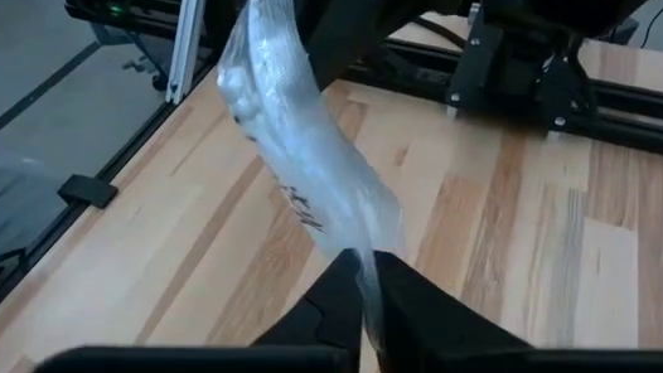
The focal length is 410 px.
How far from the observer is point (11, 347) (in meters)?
0.326

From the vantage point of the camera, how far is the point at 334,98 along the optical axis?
484 mm

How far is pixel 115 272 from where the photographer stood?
0.362 metres

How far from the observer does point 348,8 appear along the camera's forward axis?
0.394 ft

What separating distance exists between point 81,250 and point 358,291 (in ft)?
1.261

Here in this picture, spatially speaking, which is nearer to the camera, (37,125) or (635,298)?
(635,298)

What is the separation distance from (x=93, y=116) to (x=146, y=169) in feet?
4.907

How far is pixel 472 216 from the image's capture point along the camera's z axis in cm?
38.0

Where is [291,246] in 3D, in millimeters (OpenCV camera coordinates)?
(-36, 54, 370)

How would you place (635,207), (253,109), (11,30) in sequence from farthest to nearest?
(11,30) > (635,207) > (253,109)

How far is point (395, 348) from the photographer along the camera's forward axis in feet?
0.254

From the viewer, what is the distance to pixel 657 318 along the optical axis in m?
0.316

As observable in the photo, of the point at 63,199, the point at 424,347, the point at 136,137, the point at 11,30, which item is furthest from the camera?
the point at 11,30

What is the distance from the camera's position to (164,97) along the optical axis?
50.2cm

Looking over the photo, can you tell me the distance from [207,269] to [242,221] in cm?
5.5

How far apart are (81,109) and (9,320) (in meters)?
1.635

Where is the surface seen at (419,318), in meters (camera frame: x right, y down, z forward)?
(0.015, 0.022, 0.068)

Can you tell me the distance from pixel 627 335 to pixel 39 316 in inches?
18.70

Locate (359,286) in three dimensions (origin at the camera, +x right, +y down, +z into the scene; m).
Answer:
(0.006, 0.020, 0.082)

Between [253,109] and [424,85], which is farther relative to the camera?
[424,85]

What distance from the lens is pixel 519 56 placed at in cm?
40.5

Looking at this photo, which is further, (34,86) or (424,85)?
(34,86)

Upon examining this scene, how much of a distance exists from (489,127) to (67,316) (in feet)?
1.457
